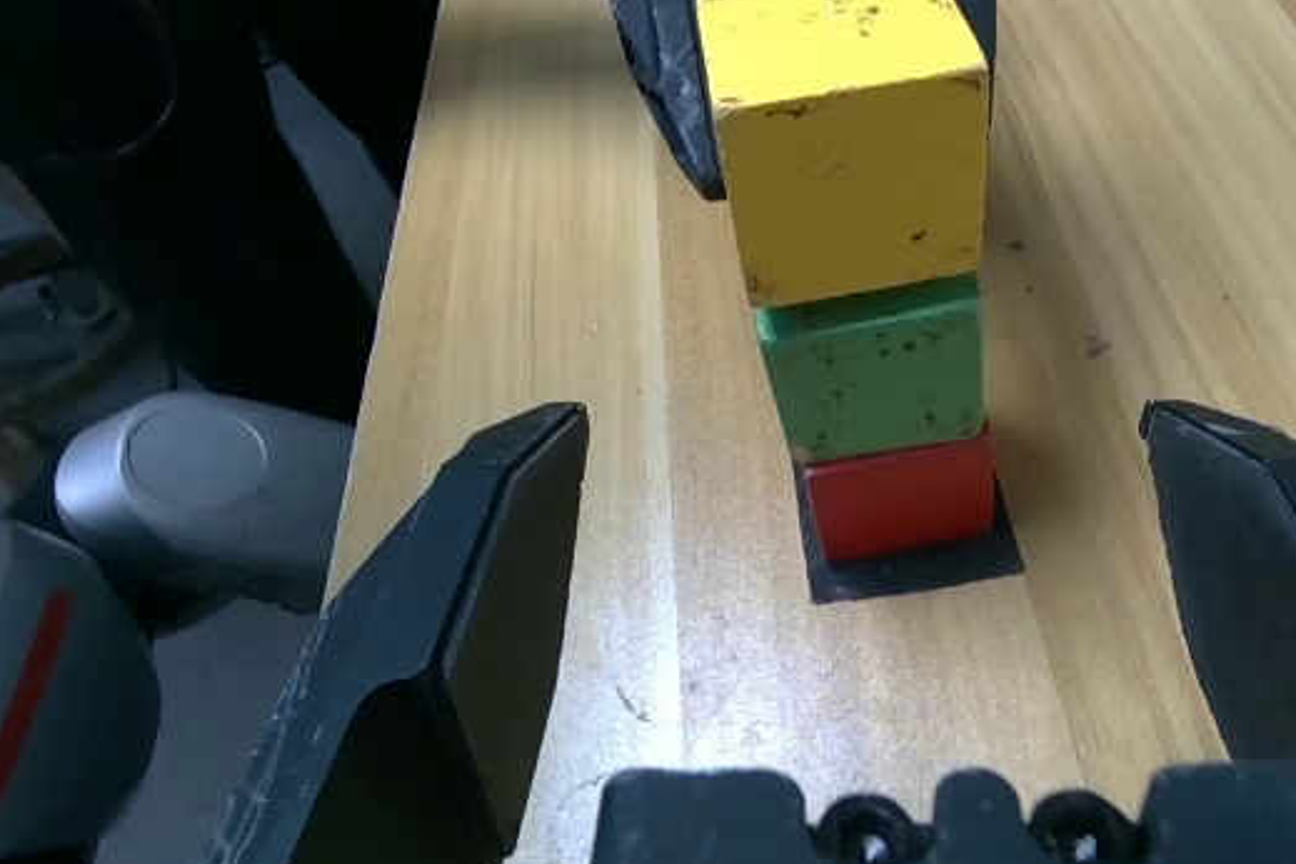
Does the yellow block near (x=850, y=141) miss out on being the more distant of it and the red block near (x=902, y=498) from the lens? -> Yes
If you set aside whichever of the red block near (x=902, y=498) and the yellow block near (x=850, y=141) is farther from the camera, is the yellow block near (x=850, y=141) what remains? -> Yes
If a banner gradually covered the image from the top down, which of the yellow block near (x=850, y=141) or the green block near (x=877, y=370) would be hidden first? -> The yellow block
